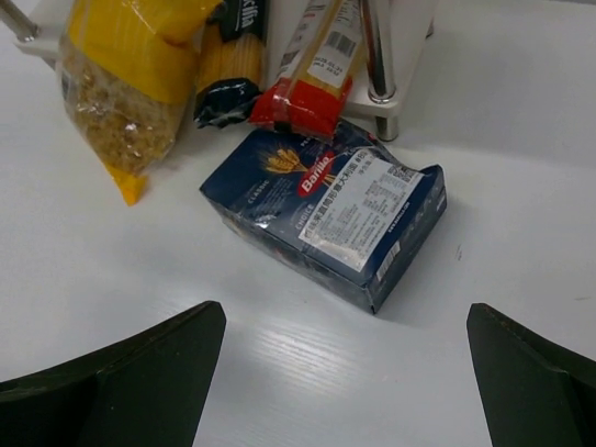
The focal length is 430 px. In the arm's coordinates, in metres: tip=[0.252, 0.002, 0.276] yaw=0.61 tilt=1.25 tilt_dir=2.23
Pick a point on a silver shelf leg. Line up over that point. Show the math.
Silver shelf leg: at (381, 38)
Going straight down, the gripper lands at: (393, 384)
Offset right in the picture ≈ 0.004 m
Offset up in the picture ≈ 0.269 m
Picture right, in the arm's axes = (cos(yaw), sin(yaw)) = (cos(0.61), sin(0.61)) = (0.820, 0.573)
Picture up, in the arm's axes = (-sin(yaw), cos(yaw)) = (-0.573, 0.820)
Move = offset right × picture right + offset up × picture up = 0.004 × (0.820, 0.573) + 0.269 × (-0.573, 0.820) = (-0.151, 0.223) m
New position = tip + move = (0.252, 0.002) + (-0.151, 0.223) = (0.101, 0.225) m
Length of the move = √((-0.151)² + 0.223²) = 0.269 m
Already lined up (within 0.02 m)? 0.269 ≥ 0.02, so no
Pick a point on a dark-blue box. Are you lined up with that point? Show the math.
Dark-blue box: at (345, 214)
Going straight down, the gripper lands at: (393, 384)
Offset right in the picture ≈ -0.034 m
Offset up in the picture ≈ 0.133 m
Picture right, in the arm's axes = (cos(yaw), sin(yaw)) = (cos(0.61), sin(0.61)) = (0.820, 0.573)
Picture up, in the arm's axes = (-sin(yaw), cos(yaw)) = (-0.573, 0.820)
Move = offset right × picture right + offset up × picture up = -0.034 × (0.820, 0.573) + 0.133 × (-0.573, 0.820) = (-0.104, 0.090) m
New position = tip + move = (0.252, 0.002) + (-0.104, 0.090) = (0.148, 0.092) m
Length of the move = √((-0.104)² + 0.090²) = 0.138 m
Lined up (within 0.02 m)? 0.138 ≥ 0.02, so no
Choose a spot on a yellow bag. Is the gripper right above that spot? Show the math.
Yellow bag: at (127, 60)
Going straight down, the gripper lands at: (393, 384)
Offset right in the picture ≈ -0.248 m
Offset up in the picture ≈ 0.296 m
Picture right, in the arm's axes = (cos(yaw), sin(yaw)) = (cos(0.61), sin(0.61)) = (0.820, 0.573)
Picture up, in the arm's axes = (-sin(yaw), cos(yaw)) = (-0.573, 0.820)
Move = offset right × picture right + offset up × picture up = -0.248 × (0.820, 0.573) + 0.296 × (-0.573, 0.820) = (-0.373, 0.101) m
New position = tip + move = (0.252, 0.002) + (-0.373, 0.101) = (-0.121, 0.103) m
Length of the move = √((-0.373)² + 0.101²) = 0.386 m
Lined up (within 0.02 m)? 0.386 ≥ 0.02, so no
